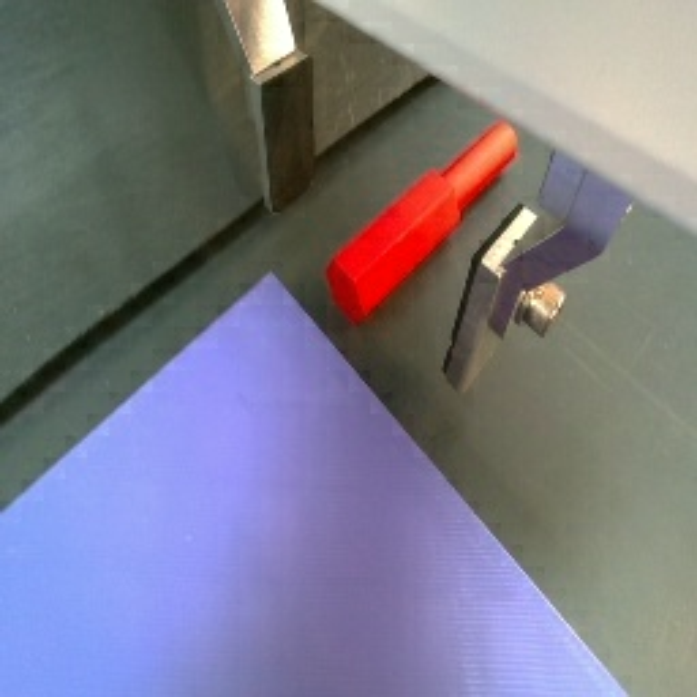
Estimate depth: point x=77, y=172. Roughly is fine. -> Roughly 15 cm from the viewpoint.
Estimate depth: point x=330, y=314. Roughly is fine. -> Roughly 17 cm from the viewpoint.
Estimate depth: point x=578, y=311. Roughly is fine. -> Roughly 17 cm from the viewpoint.
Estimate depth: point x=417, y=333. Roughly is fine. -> Roughly 16 cm from the viewpoint.
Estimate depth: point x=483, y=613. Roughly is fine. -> Roughly 7 cm from the viewpoint.
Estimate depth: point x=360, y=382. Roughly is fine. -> Roughly 9 cm from the viewpoint.
